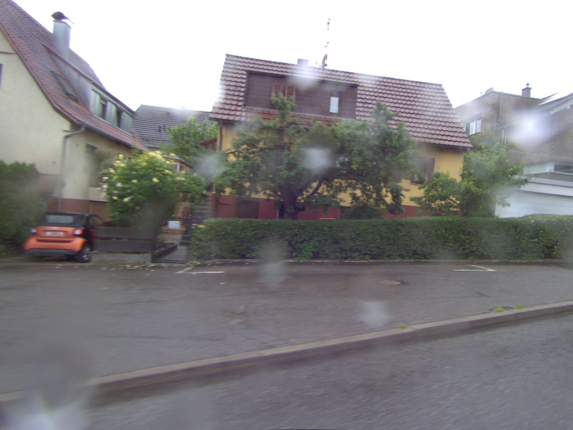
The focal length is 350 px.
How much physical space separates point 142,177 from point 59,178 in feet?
18.2

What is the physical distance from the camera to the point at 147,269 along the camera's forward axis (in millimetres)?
8554

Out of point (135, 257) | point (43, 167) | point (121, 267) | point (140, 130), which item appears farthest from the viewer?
point (140, 130)

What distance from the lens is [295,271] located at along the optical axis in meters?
10.5

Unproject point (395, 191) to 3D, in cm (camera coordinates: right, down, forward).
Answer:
(338, -69, 1066)

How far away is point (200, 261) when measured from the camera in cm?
1039

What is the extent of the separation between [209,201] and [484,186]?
11.2 meters

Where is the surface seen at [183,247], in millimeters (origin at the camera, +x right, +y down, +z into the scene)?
(-3621, 1118, 12740)

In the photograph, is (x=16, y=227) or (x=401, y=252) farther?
(x=16, y=227)

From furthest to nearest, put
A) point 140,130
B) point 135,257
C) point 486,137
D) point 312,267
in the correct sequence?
point 140,130 → point 486,137 → point 135,257 → point 312,267

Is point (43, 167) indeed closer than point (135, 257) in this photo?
No

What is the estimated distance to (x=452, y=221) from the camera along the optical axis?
35.0 ft

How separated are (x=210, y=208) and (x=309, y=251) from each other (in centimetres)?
500

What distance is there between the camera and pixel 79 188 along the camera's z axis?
47.7ft

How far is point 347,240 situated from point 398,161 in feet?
10.1

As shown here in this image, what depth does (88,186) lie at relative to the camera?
15.1 metres

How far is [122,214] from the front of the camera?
1027cm

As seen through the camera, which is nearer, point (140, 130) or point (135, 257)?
point (135, 257)

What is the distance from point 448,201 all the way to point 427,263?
3.56 meters

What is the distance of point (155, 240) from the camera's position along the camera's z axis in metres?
12.8

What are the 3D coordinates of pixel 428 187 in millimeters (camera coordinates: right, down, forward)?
(4866, -917, 11770)

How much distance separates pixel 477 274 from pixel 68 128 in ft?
47.0

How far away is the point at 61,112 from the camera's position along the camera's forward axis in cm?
1350
